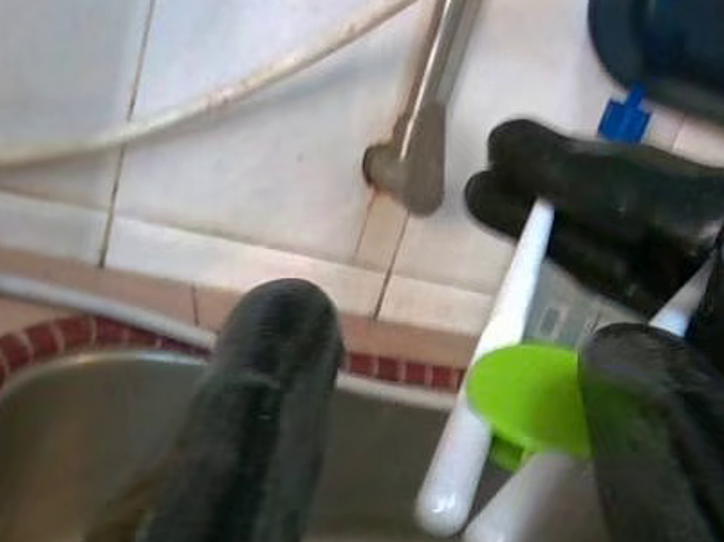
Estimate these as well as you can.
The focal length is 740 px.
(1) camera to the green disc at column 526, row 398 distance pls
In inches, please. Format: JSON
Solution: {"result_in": 4.5}
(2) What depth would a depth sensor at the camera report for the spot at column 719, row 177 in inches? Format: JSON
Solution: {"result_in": 6.3}
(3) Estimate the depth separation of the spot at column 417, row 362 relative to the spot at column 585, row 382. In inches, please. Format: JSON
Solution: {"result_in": 15.6}
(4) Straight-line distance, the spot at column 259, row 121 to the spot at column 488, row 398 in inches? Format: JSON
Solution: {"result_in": 14.9}
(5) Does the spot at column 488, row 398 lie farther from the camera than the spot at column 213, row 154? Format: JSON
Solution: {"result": false}
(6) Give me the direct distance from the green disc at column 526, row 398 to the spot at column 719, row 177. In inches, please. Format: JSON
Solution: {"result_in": 3.2}
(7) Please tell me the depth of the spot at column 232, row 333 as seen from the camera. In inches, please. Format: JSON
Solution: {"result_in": 3.8}
